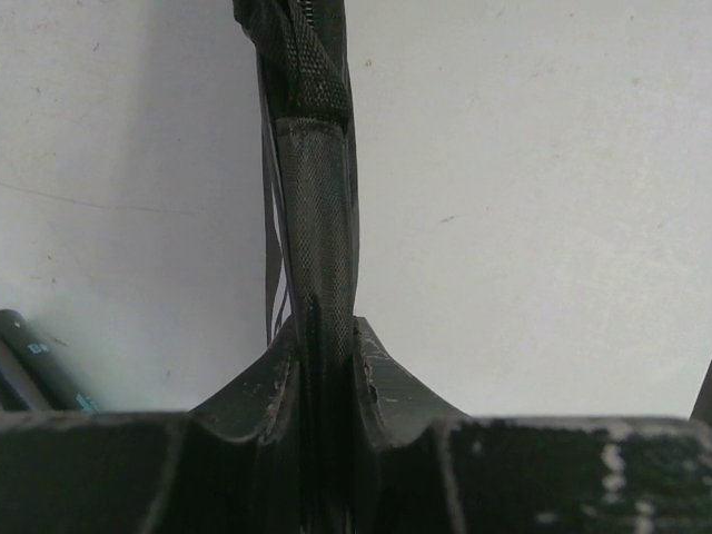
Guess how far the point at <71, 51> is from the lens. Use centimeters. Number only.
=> 35.8
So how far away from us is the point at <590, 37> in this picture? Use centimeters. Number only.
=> 29.2
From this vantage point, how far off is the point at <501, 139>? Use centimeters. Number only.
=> 30.4
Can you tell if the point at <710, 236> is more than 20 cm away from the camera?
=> Yes
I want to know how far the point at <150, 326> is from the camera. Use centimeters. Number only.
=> 35.5
